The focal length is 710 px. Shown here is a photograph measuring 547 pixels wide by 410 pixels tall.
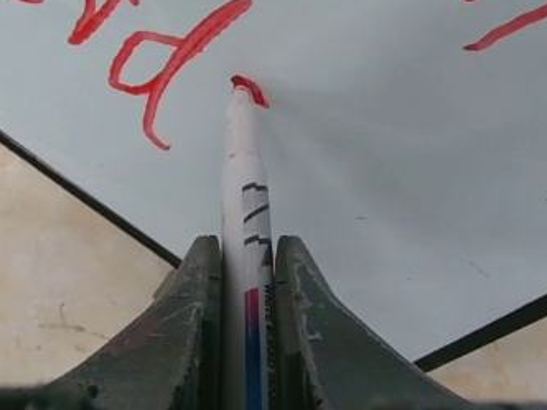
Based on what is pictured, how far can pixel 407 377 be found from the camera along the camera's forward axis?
7.8 cm

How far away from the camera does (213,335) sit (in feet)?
0.302

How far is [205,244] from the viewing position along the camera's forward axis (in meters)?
0.132

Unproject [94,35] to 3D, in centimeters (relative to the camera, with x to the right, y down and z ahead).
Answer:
(-4.9, -4.7, 19.3)

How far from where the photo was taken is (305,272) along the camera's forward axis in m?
0.115

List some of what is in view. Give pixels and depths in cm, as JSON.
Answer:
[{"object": "thin white marker", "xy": [244, 181], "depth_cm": 15.1}]

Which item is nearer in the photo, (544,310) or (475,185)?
(475,185)

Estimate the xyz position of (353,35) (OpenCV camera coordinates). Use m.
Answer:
(0.018, -0.039, 0.159)

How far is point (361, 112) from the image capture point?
17.4cm

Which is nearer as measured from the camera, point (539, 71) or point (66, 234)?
point (539, 71)

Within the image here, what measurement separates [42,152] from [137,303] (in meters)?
0.074

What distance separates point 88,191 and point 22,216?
4.3cm

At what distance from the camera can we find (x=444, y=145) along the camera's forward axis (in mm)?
170

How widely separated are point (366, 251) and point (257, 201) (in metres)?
0.069

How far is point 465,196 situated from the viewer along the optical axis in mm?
179

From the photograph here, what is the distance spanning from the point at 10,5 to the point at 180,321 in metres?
0.141

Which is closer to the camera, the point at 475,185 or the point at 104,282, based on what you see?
the point at 475,185

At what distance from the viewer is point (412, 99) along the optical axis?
0.540 ft
